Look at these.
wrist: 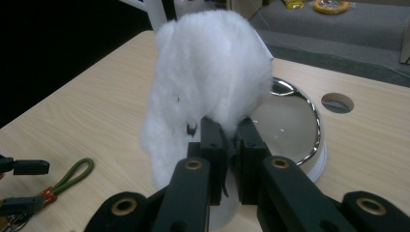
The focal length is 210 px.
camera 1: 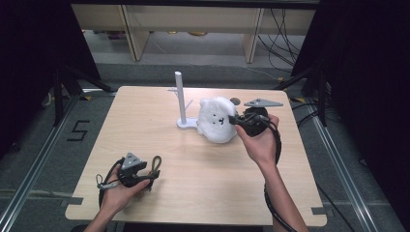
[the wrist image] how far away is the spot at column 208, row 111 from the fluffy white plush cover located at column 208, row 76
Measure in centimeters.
Straight line: 1.7 centimetres.

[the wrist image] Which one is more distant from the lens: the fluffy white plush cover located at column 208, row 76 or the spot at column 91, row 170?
I'd go with the spot at column 91, row 170.

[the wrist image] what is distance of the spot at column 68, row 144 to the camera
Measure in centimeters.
Its depth is about 37.1 centimetres.

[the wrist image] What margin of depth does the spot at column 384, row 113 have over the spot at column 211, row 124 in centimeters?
23.1 centimetres.

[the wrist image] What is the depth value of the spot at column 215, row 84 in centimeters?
Depth: 9.5 centimetres.

